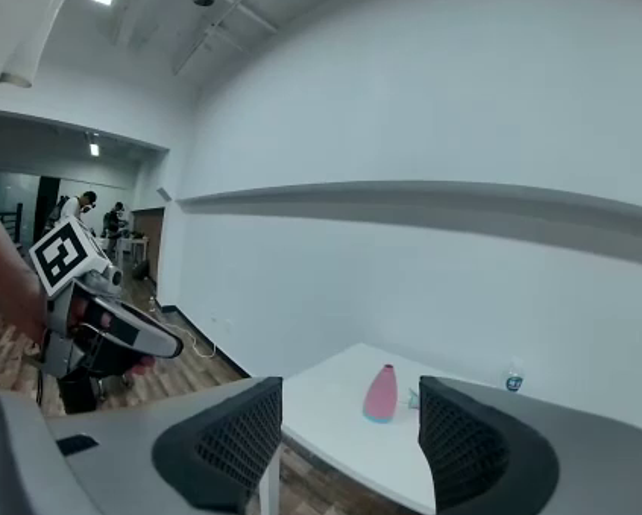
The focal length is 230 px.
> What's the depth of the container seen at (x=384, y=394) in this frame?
~0.50 m.
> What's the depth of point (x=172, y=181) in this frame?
~2.85 m.
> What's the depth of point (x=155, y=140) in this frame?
~2.55 m.
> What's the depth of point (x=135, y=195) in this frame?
~4.44 m.
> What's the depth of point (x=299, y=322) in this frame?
~1.39 m.
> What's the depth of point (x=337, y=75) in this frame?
~1.15 m.
